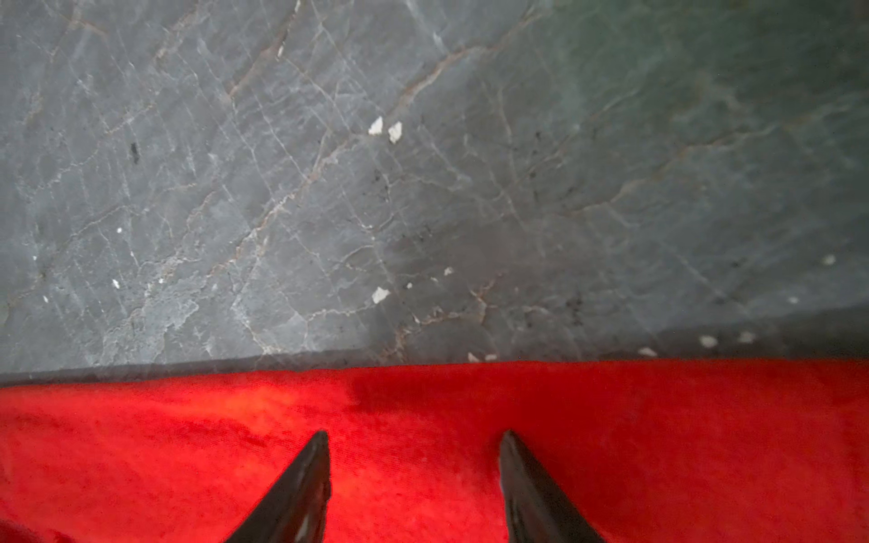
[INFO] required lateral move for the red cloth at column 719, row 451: right
